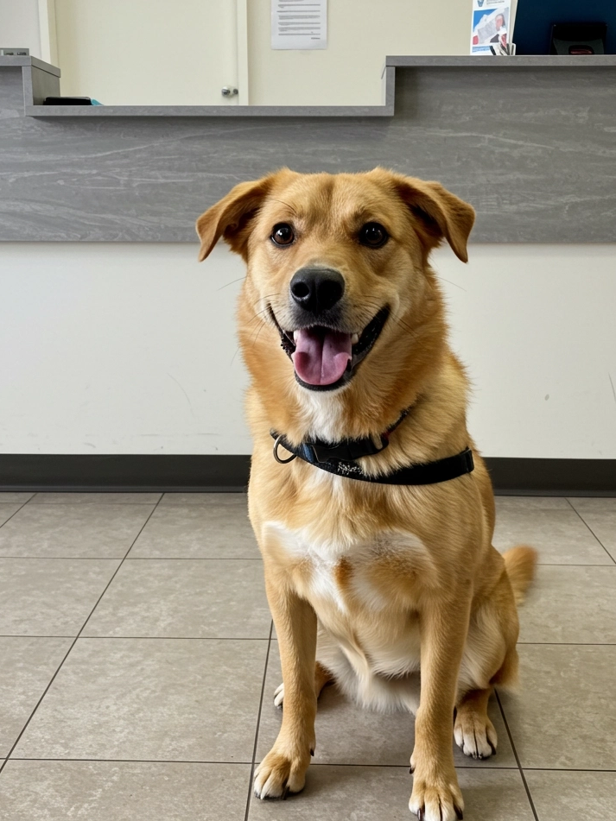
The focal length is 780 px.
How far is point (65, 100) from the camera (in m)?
2.545
